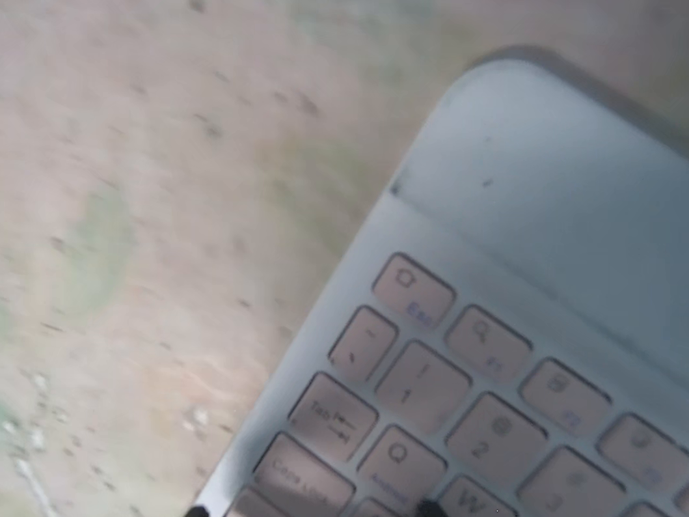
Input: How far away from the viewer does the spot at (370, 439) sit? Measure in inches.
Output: It's 3.7 in away.
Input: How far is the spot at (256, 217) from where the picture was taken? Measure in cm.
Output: 9.1 cm, roughly.
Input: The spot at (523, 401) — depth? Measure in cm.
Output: About 8.9 cm.
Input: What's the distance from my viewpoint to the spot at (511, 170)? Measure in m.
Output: I'd say 0.083 m.
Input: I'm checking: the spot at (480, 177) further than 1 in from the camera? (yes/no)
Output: Yes.
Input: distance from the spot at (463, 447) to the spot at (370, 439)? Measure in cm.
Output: It's about 1.9 cm.
